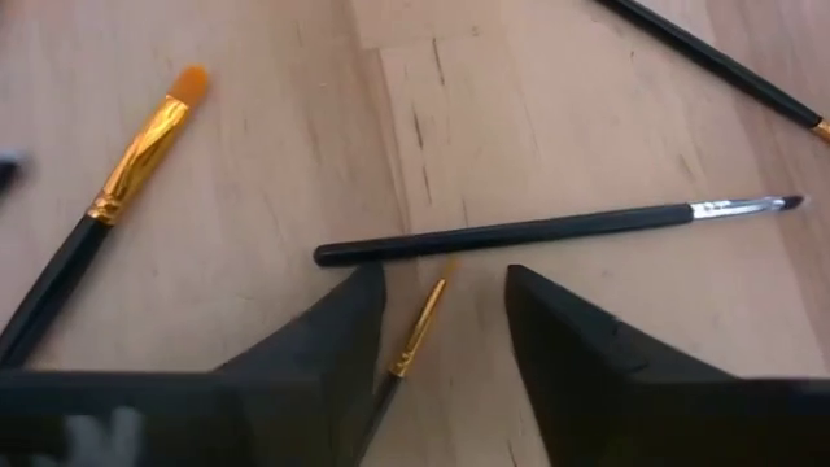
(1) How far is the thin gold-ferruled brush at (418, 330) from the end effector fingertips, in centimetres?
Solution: The thin gold-ferruled brush at (418, 330) is 1.1 cm away.
